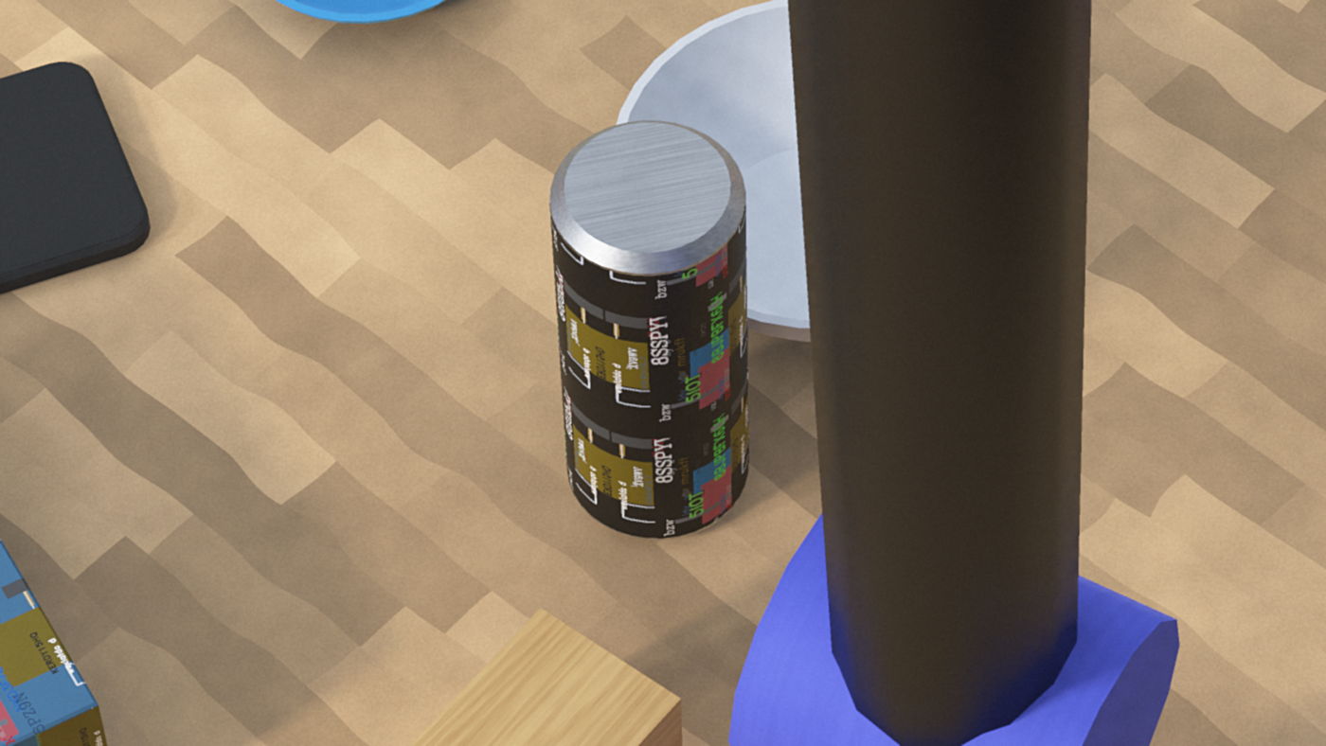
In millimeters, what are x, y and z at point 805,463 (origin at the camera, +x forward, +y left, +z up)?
(1386, -42, -26)

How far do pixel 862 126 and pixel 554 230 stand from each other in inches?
14.85

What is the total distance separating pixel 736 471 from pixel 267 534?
0.14 metres

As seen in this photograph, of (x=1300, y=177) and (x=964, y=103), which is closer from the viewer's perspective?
(x=964, y=103)

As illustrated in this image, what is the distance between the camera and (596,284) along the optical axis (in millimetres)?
1275

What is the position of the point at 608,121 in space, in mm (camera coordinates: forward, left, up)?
(1464, 17, 78)

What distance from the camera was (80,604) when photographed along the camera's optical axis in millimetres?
1362

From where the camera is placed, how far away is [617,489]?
1350mm

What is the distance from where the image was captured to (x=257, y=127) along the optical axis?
1466 millimetres

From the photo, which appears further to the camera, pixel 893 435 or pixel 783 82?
pixel 783 82

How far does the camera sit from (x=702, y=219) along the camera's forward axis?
4.166 ft

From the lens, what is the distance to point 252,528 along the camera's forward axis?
1376mm

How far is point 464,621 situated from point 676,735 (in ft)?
0.30

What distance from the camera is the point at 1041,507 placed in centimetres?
103.5

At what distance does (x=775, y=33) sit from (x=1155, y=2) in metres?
0.13

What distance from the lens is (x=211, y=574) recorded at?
1.37 metres

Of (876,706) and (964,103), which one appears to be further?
(876,706)
